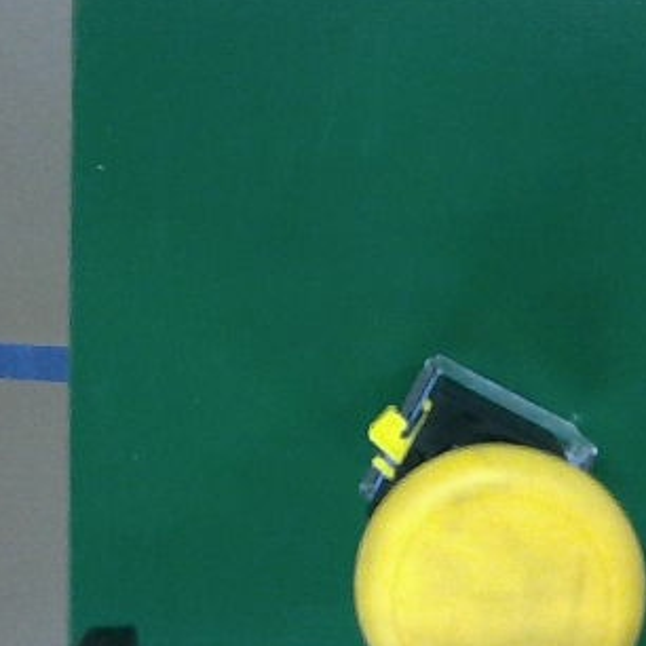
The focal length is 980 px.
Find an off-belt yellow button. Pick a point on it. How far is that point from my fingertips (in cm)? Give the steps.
Where the fingertips would meet: pixel (431, 645), depth ≈ 16.0 cm
Off-belt yellow button: pixel (497, 566), depth ≈ 14.6 cm
Ahead = object depth − fingertip depth = 14.6 − 16.0 = -1.4 cm
Right of the fingertips ≈ 0.9 cm
Down from the fingertips ≈ -1.7 cm
Distance = √(ahead² + right² + down²) = √((-1.4)² + 0.9² + (-1.7)²) = 2.4 cm
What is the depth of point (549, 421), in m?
0.19
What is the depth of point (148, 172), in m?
0.20
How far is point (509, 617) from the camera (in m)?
0.15
